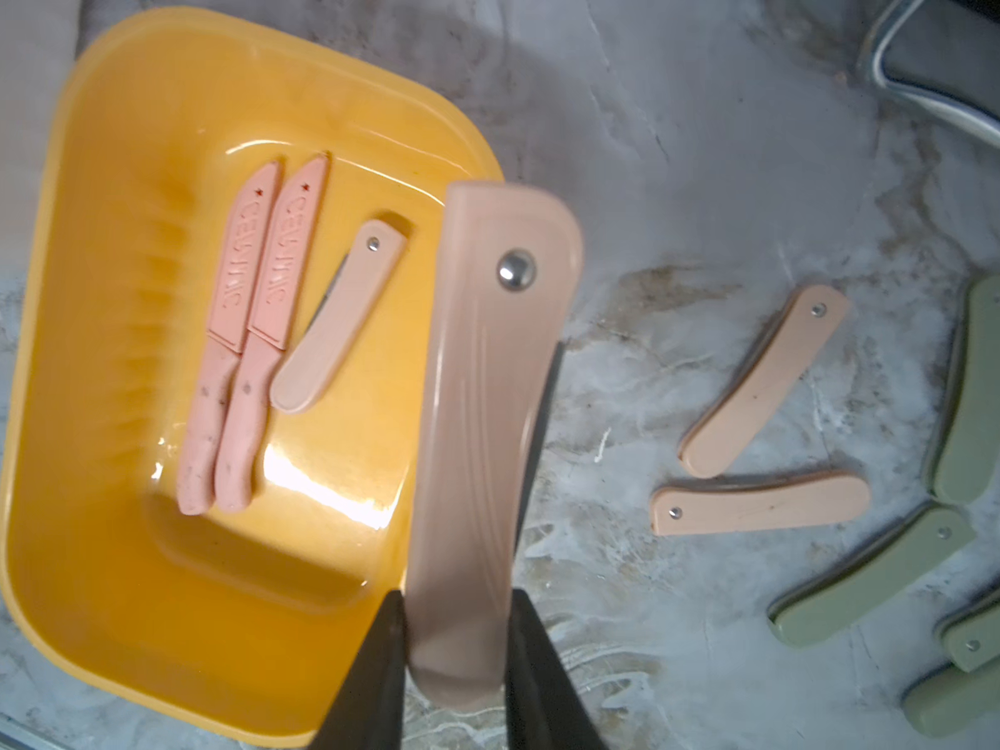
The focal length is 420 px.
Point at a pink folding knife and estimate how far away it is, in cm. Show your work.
Pixel: (489, 422)
Opposite edges: (442, 704), (520, 185)
Size in the image = sqrt((520 - 442)^2 + (704 - 185)^2) = 525 px
Real size: about 8.9 cm
Distance = focal length * real size / size in the image = 420 * 8.9 / 525 = 7.1 cm
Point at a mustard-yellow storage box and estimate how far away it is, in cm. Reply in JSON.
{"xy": [124, 454], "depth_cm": 20.2}
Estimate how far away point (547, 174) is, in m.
0.196
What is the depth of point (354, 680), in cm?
6.9
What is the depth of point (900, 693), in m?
0.221
